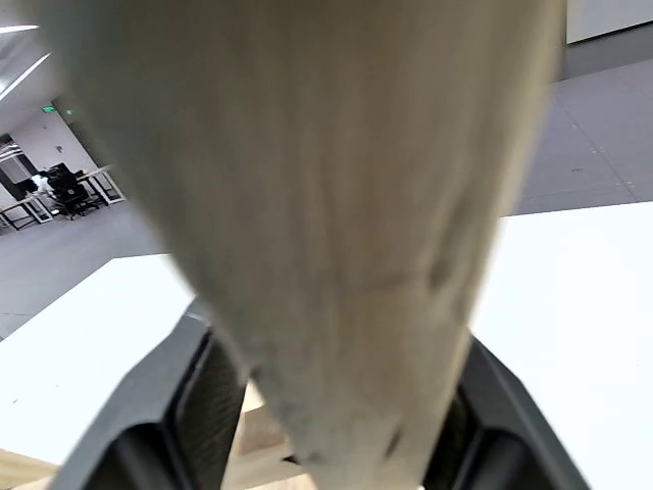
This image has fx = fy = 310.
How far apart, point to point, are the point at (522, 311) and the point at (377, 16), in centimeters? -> 26.9cm
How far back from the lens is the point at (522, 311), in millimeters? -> 245mm
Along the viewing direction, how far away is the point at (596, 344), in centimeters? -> 20.6cm
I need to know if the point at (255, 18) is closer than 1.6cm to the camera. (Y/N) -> N
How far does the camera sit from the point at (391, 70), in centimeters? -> 3.4cm
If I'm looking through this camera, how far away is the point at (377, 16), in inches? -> 1.3in
